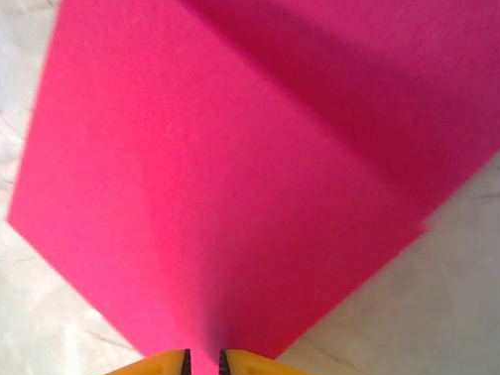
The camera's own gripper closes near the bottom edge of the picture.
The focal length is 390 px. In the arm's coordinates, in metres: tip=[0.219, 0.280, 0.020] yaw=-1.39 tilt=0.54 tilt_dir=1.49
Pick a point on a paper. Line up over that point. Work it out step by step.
Paper: pixel (241, 146)
Spot straight below the gripper: (223, 346)
Gap right in the image ≈ 0.004 m
Gap up in the image ≈ 0.052 m
Image right, in the arm's axes = (cos(yaw), sin(yaw)) = (cos(-1.39), sin(-1.39)) = (0.180, -0.984)
Image up, in the arm's axes = (-sin(yaw), cos(yaw)) = (0.984, 0.180)
Move = gap right × image right + gap up × image up = 0.004 × (0.180, -0.984) + 0.052 × (0.984, 0.180) = (0.052, 0.005) m
Goal = tip + move = (0.219, 0.280) + (0.052, 0.005) = (0.271, 0.285) m
Distance to move = √(0.052² + 0.005²) = 0.052 m
Already lined up (within 0.02 m)? 0.052 ≥ 0.02, so no
